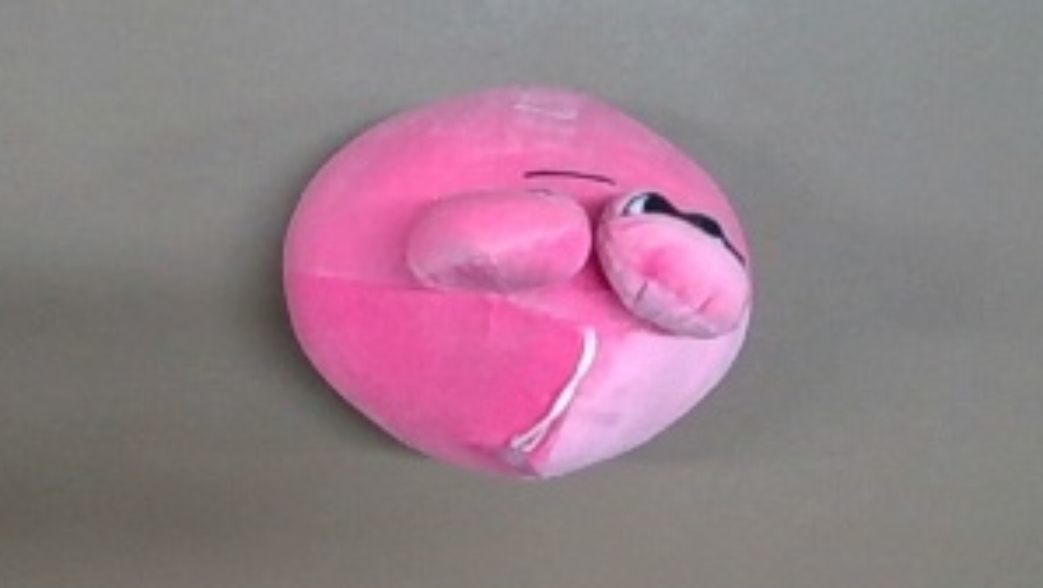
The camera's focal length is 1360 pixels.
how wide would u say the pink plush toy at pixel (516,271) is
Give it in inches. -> 6.4
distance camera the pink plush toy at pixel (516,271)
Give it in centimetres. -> 43.8
